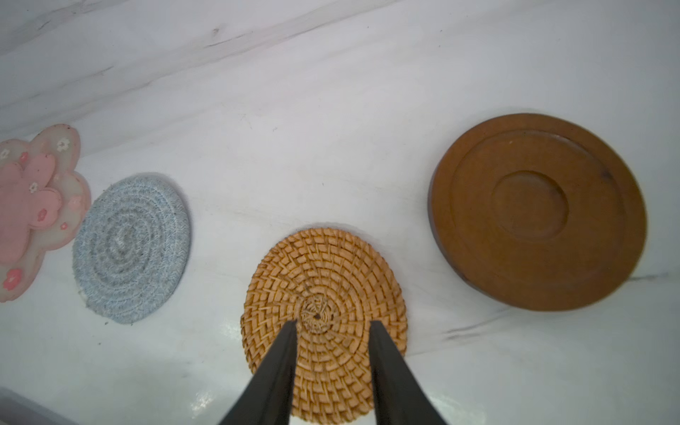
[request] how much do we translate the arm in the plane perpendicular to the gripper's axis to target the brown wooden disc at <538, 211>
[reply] 4.8 inches right; 0.8 inches up
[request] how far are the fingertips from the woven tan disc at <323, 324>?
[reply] ~2.2 inches
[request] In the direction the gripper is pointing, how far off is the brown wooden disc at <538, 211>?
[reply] ~2.5 inches
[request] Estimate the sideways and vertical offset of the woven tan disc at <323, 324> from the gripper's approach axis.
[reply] 0.2 inches left; 1.6 inches down
